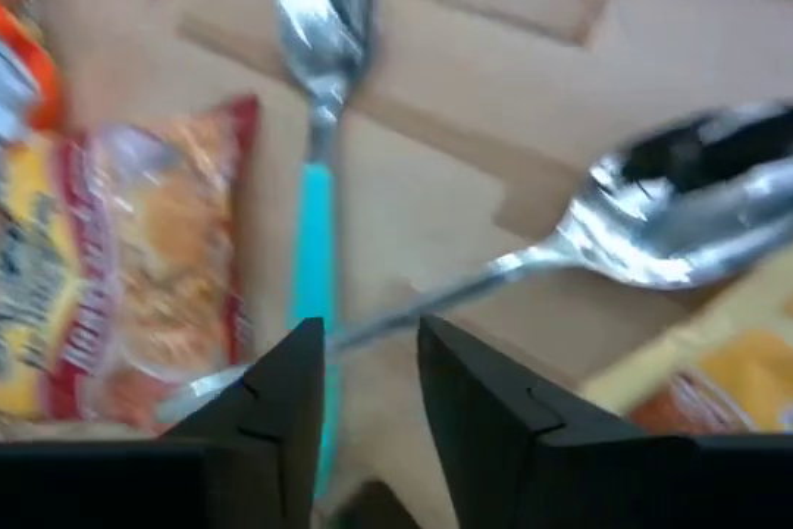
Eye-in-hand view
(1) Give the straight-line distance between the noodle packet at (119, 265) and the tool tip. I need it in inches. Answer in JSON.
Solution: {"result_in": 3.9}
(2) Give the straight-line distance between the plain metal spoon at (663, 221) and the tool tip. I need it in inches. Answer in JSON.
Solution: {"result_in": 3.1}
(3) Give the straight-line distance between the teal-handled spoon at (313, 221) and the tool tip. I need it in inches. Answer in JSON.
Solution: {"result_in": 2.6}
